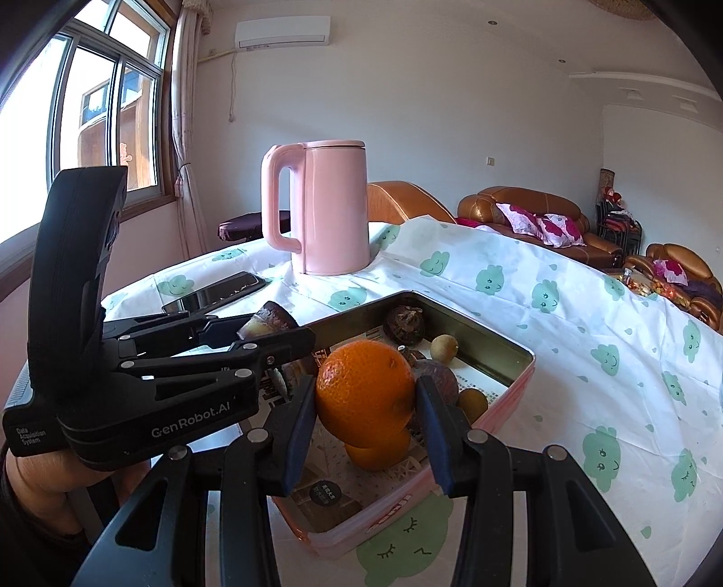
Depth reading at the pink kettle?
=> Roughly 15.9 inches.
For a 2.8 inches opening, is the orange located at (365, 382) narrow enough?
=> yes
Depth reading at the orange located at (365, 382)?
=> I'd estimate 4.1 inches.
